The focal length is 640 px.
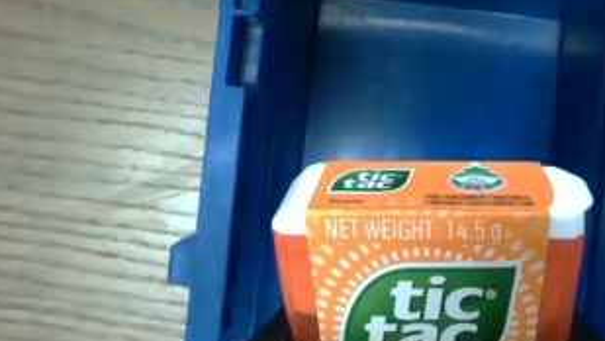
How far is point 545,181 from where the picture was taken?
7.4 centimetres

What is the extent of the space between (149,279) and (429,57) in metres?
0.116

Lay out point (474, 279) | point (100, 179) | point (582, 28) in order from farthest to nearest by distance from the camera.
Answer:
point (100, 179)
point (582, 28)
point (474, 279)

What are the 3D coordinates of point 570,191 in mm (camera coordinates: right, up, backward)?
(32, -3, -72)

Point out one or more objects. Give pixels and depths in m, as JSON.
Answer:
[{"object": "orange candy box", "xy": [441, 308], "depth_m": 0.073}]

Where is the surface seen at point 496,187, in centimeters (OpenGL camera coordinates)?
(2.3, -0.2, -7.4)

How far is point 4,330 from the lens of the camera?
0.230 m

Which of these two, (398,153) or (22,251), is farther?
(22,251)

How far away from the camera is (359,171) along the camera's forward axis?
0.081 m

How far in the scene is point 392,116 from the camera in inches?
7.96

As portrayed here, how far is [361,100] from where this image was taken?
0.666ft

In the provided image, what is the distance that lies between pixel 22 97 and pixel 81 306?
0.071 m

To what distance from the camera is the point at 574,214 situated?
6.8 centimetres

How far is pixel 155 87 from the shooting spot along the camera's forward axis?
21.9 cm

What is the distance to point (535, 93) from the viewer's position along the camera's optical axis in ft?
0.641

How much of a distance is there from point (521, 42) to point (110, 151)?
139 millimetres

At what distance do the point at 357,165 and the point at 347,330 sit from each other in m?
0.020

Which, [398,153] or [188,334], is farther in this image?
[398,153]
